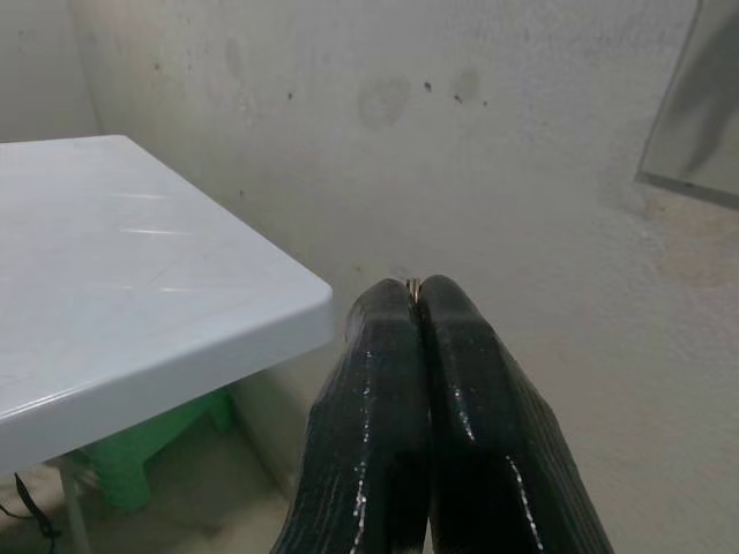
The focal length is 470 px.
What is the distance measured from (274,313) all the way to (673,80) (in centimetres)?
28.9

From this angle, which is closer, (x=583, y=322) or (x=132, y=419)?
(x=132, y=419)

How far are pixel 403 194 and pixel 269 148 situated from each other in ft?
0.954

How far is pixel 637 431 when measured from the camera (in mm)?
326

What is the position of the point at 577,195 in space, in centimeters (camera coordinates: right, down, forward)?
(14.4, -5.2, 31.8)

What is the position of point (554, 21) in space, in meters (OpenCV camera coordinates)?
(0.121, -0.161, 0.300)

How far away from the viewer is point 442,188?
0.418 m

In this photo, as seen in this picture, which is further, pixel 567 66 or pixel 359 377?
pixel 567 66

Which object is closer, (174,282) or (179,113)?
(174,282)

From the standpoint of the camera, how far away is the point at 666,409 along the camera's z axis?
0.307 meters

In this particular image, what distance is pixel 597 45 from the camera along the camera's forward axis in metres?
0.283

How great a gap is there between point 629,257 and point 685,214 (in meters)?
0.042

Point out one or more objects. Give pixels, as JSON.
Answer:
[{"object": "keys", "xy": [412, 284]}]

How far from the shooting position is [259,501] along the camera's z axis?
0.971 m

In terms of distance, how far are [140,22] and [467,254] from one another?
35.58 inches

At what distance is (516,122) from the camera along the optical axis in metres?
0.341

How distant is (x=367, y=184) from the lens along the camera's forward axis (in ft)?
1.658

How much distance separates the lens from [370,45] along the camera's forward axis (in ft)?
1.460
